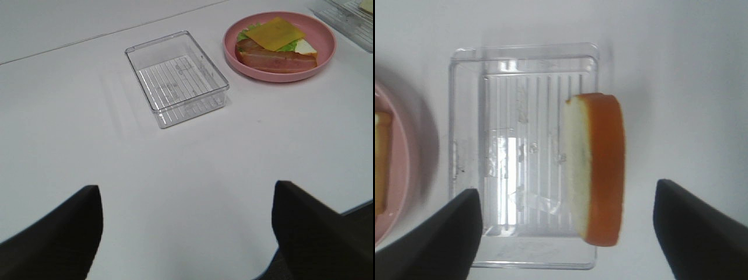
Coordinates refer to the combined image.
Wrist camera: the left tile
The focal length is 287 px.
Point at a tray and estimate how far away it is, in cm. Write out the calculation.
Location: (176, 87)
Endpoints: (144, 92), (210, 60)
Apparent span = sqrt((210 - 144)^2 + (92 - 60)^2) = 73 px
Physical span ≈ 13.7 cm
Distance from the camera = focal length * physical span / apparent span = 287 * 13.7 / 73 = 53.9 cm
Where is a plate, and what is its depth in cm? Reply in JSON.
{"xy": [326, 35], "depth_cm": 56.0}
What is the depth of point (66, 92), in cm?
56.0
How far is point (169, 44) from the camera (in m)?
0.578
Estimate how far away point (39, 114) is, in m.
0.526
